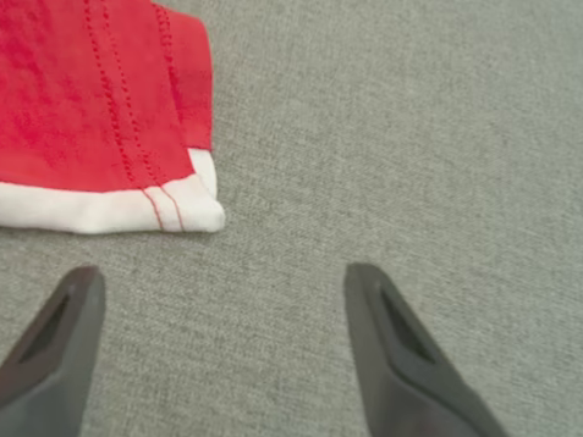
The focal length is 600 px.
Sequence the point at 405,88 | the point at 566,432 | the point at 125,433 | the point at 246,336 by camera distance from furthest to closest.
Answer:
the point at 405,88, the point at 566,432, the point at 246,336, the point at 125,433

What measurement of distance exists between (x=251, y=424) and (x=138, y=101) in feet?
0.286

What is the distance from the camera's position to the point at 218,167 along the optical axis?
174 millimetres

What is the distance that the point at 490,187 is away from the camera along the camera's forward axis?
8.57 inches

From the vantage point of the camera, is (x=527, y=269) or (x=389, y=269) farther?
(x=527, y=269)

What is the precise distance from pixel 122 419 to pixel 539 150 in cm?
18.4

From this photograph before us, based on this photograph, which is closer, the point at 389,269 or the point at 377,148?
the point at 389,269

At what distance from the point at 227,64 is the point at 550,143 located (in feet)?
0.425

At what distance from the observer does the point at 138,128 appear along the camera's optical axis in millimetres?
157

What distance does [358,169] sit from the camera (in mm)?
196

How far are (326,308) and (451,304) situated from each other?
41 mm

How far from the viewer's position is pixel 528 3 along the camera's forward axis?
313 mm

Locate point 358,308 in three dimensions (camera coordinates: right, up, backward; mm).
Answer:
(10, -14, -98)

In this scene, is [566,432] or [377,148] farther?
[377,148]

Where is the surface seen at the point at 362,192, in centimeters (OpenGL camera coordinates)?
(2.1, 0.8, -19.1)

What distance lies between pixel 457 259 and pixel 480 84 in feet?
0.293

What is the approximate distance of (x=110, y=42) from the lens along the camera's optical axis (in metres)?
0.156

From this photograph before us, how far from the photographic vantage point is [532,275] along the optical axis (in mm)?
203

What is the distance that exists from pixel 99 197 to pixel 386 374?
91mm

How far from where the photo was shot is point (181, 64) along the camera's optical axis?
6.62 inches

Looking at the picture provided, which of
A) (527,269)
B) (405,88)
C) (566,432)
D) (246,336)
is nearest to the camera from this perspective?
(246,336)

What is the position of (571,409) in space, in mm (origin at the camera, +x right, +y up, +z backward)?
(78, -54, -181)

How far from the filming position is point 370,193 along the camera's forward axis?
193mm
